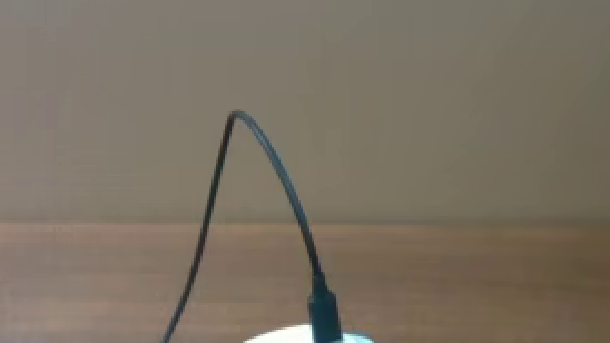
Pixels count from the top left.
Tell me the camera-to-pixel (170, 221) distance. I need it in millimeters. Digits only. 681
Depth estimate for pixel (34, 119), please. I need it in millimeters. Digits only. 673
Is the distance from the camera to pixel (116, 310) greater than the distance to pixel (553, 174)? no
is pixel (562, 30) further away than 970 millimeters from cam no
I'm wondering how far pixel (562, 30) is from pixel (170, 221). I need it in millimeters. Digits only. 380
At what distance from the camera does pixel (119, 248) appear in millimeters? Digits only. 628
